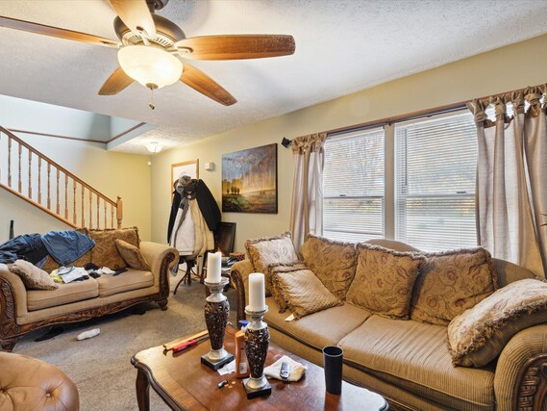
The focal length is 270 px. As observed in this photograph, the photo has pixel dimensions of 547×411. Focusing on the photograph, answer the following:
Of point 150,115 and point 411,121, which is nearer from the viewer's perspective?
point 411,121

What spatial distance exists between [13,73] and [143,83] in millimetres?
1774

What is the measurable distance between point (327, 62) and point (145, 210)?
5.52 metres

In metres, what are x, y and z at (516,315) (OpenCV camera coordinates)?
(1.16, 0.52, 1.25)

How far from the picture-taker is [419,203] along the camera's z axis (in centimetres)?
242

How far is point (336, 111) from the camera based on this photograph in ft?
9.72

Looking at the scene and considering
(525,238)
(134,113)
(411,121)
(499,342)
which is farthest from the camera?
(134,113)

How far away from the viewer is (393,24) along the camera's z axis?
1712 millimetres

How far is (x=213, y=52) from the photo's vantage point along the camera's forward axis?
1.60 m

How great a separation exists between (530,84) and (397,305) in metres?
1.83

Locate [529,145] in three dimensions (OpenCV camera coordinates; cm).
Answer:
(176, -41, 180)

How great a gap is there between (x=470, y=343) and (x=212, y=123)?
3.66 metres

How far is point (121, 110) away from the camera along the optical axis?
3399mm

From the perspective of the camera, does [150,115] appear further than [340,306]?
Yes

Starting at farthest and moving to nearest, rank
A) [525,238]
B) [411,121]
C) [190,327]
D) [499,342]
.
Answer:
1. [190,327]
2. [411,121]
3. [525,238]
4. [499,342]

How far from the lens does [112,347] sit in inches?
99.5

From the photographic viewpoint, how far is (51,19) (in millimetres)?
1748

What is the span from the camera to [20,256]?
299 centimetres

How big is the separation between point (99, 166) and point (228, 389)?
5949 millimetres

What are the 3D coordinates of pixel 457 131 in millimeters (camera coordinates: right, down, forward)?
(1535, -619, 2215)

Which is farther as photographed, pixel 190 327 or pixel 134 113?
pixel 134 113

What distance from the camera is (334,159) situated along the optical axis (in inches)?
121

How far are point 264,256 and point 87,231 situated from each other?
8.37ft
